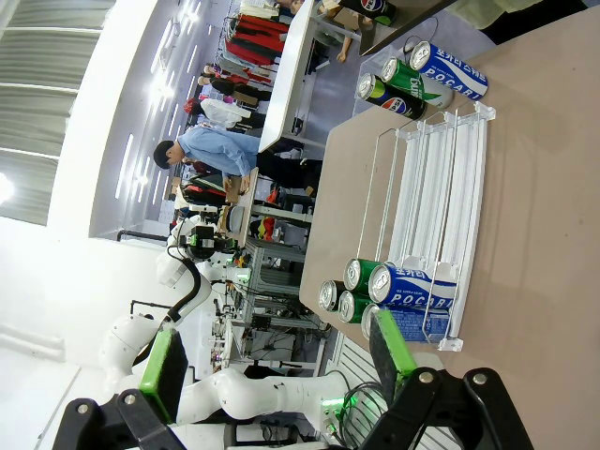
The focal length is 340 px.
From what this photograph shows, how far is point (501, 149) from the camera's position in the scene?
447mm

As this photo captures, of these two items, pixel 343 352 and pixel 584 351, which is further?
pixel 343 352

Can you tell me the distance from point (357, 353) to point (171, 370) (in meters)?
0.948

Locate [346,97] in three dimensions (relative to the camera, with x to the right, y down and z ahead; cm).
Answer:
(43.5, -129.2, 309.4)

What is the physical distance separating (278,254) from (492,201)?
231.5cm

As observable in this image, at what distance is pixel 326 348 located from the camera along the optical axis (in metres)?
2.817

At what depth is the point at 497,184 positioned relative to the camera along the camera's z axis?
44.9 centimetres

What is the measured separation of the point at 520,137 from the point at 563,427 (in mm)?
393

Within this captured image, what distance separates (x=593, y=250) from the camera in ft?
0.939

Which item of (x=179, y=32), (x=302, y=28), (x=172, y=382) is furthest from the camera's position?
(x=179, y=32)

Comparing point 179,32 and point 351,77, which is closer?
point 351,77

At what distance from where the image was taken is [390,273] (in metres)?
0.441

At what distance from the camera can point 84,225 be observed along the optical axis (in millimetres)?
3243

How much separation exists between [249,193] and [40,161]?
2693 millimetres

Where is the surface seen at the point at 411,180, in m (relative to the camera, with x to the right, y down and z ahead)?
(0.218, -0.102, 0.650)

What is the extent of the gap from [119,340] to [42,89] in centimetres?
374.4

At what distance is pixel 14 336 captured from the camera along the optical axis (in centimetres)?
292.2

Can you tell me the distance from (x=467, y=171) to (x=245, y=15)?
371.5cm

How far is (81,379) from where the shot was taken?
3.020 m

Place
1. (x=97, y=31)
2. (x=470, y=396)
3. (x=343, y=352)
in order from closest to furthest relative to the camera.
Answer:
(x=470, y=396), (x=343, y=352), (x=97, y=31)

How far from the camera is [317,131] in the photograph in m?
3.707

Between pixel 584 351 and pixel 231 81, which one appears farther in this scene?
pixel 231 81

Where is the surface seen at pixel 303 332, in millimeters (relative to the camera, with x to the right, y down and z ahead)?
(22, 1010, 3341)
